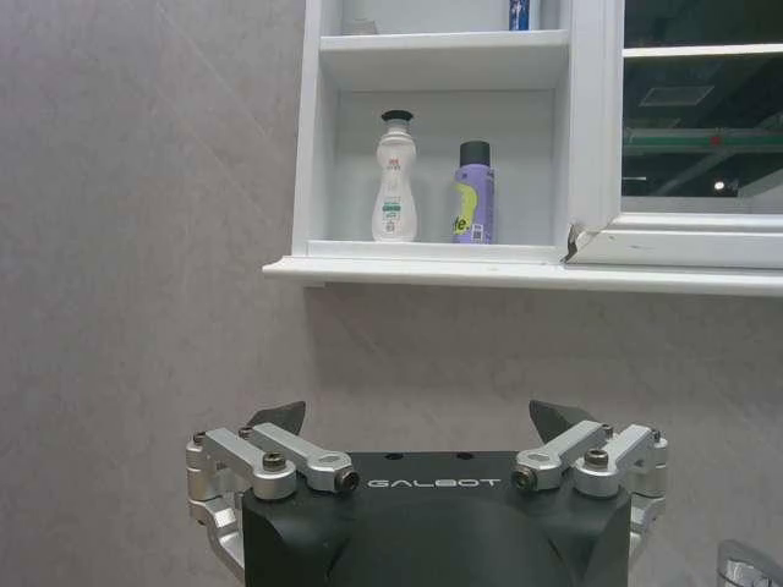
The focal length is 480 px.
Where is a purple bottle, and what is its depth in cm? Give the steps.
Pixel: (474, 225)
Edge pixels: (456, 191), (493, 191)
Size in pixels = 493 - 456 = 37 px
Real size ≈ 4.0 cm
Depth = focal length × real size / size in pixels = 480 × 4.0 / 37 = 51.9 cm
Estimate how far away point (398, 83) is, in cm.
57.4
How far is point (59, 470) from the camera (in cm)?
62.5
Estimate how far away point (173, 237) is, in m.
0.622
